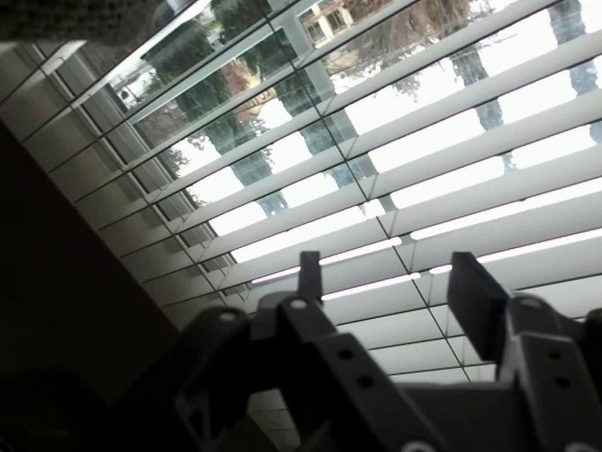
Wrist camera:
### How far is point (114, 244) from where the picture was taken?
Approximately 23.1 inches.

### Please tell me whether point (218, 194) or point (348, 392) is farther from the camera.
That would be point (218, 194).

### Along the viewing direction, how far away is point (411, 405)?
I'd estimate 3.0 inches.

### Distance from camera: which is greater, point (21, 315) or point (20, 147)?
It's point (21, 315).

### Can you measure point (218, 194) to point (411, 405)?
About 18.4 inches.

### How far does the camera sit from point (533, 354)?
About 3.8 inches from the camera.

### Between point (533, 354) and point (114, 244), how far is it?
It comes to 22.4 inches.

### How distant is point (348, 392) from point (20, 147)?
About 21.8 inches, straight-line.

